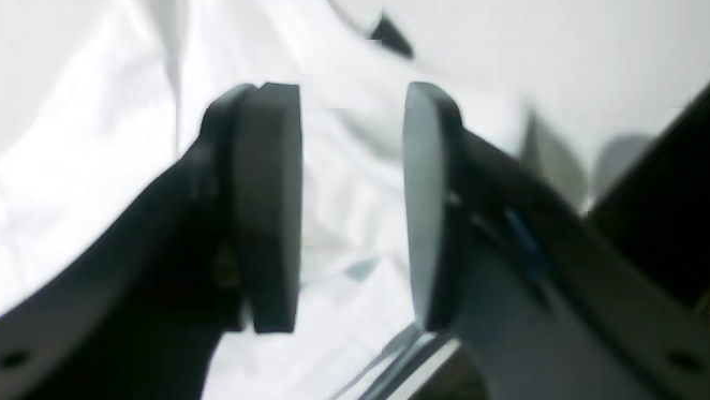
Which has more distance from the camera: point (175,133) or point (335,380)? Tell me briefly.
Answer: That's point (175,133).
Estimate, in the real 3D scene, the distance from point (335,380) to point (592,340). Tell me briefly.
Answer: Roughly 20.0 centimeters.
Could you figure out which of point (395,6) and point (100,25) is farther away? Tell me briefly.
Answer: Point (100,25), I'd say.
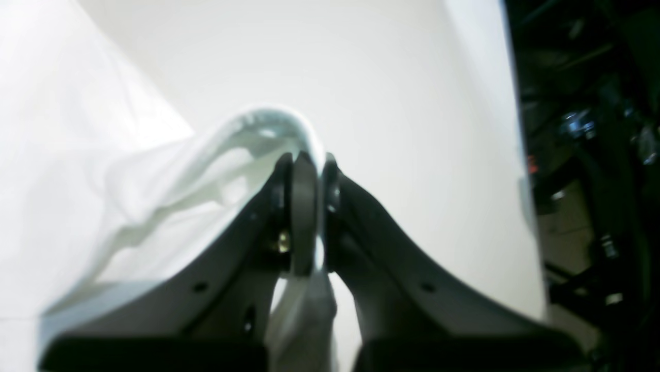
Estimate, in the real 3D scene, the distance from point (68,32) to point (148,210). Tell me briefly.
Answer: Roughly 11.7 centimeters.
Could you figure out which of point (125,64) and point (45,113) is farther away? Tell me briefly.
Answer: Point (125,64), I'd say.
